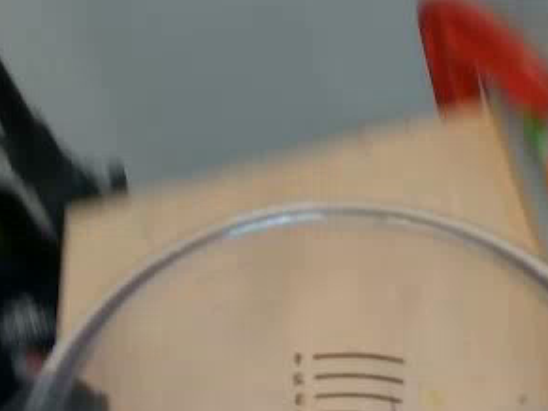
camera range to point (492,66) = 63.1 centimeters
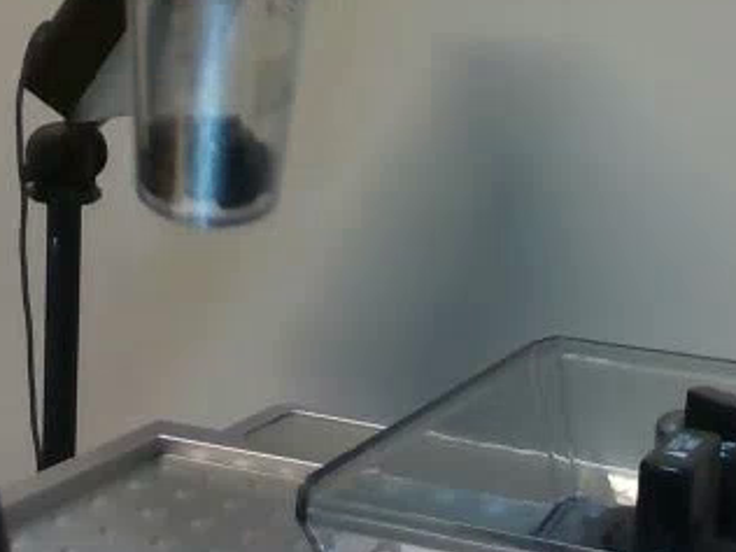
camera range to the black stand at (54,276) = 106.9 centimeters
